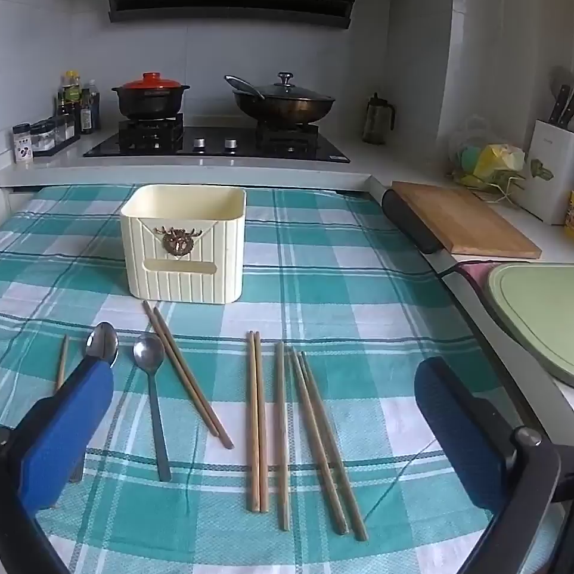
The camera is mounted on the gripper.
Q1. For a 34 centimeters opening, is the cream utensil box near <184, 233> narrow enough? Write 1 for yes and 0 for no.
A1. 1

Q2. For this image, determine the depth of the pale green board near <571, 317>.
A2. about 36.7 centimeters

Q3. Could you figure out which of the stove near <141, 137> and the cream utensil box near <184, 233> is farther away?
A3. the stove

